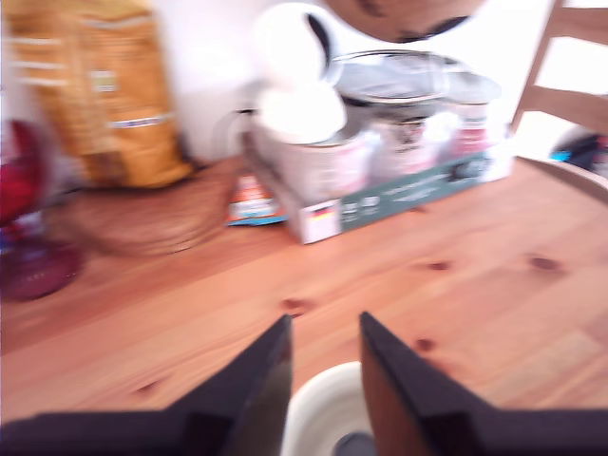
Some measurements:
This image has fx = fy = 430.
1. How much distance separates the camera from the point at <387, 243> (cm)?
Approximately 55.3 cm.
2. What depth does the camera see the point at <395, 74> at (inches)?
Approximately 24.8 in.
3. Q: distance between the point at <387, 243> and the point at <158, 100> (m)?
Approximately 0.333 m.
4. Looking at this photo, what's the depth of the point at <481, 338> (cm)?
Approximately 43.2 cm.
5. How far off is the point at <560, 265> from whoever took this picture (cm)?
Approximately 51.5 cm.
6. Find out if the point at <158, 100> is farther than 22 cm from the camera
Yes.
